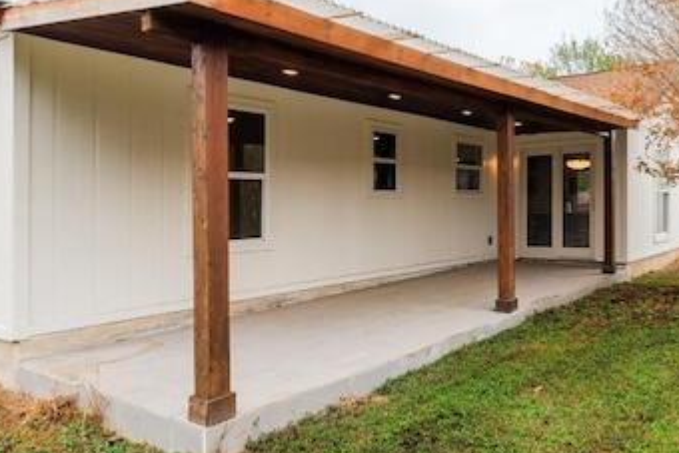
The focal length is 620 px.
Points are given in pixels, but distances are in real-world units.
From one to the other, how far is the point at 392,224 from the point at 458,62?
3.56m

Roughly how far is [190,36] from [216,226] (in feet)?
3.57

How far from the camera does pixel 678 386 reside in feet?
13.2

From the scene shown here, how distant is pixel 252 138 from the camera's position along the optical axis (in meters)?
6.59

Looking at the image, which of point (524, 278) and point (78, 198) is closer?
point (78, 198)

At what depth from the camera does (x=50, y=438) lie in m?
4.19

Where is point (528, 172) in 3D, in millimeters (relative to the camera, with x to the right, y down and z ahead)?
(3264, -928, 10269)

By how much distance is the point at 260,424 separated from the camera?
151 inches

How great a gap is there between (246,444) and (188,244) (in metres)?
2.73

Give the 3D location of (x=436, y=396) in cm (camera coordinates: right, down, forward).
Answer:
(69, 118, 434)

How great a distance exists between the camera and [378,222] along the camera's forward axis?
812cm

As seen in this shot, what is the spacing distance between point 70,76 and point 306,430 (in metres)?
3.35

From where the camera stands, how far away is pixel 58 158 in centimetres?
523

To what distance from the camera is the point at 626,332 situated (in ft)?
18.2

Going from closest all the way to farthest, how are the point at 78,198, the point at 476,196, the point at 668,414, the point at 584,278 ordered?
the point at 668,414, the point at 78,198, the point at 584,278, the point at 476,196

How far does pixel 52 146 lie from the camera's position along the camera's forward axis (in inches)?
205

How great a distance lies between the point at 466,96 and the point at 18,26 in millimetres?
3609

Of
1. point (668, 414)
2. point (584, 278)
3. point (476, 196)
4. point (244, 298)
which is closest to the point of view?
point (668, 414)

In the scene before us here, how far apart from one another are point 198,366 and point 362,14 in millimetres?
2339

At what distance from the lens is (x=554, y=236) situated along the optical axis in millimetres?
10088

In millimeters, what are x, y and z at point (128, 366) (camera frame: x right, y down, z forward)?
(-1445, 981, 4808)

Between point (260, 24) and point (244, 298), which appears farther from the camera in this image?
point (244, 298)

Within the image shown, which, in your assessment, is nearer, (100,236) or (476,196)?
(100,236)
